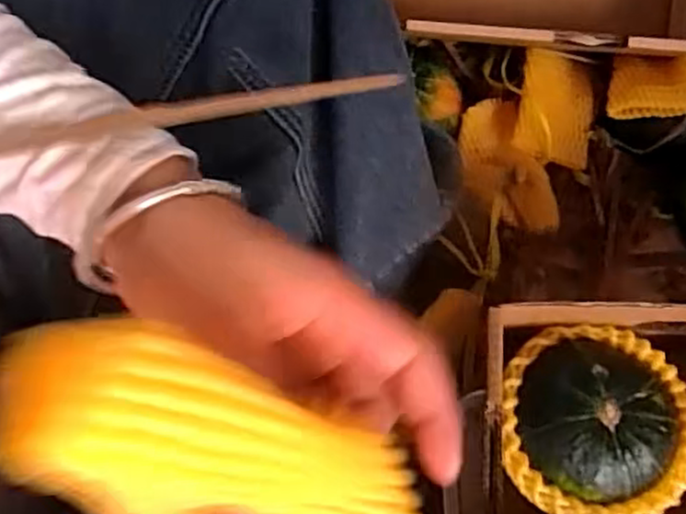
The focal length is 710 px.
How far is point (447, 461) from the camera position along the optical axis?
0.252 metres

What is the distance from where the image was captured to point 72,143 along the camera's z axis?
0.262 meters

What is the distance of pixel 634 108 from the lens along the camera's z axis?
1.772ft

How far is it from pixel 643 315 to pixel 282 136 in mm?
236

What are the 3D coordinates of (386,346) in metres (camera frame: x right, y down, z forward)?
(0.016, 0.031, 0.254)

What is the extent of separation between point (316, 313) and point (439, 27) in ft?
1.181

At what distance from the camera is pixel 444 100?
606 millimetres

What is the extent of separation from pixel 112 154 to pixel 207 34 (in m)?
0.121

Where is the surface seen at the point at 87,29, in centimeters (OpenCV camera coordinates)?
(-12.1, -10.9, 34.7)

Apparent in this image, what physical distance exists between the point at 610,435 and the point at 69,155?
306 millimetres

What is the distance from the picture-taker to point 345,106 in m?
0.415

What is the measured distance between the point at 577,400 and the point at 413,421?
7.06 inches

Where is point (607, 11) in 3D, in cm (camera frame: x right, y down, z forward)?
(23.6, -21.9, 59.4)

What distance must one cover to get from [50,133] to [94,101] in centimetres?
2.0

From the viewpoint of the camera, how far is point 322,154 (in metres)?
0.454

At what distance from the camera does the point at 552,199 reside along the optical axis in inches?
23.57

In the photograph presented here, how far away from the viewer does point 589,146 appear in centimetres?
59.5

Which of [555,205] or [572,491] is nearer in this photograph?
[572,491]

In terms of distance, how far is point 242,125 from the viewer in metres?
0.397

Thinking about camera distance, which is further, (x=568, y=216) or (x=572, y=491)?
(x=568, y=216)
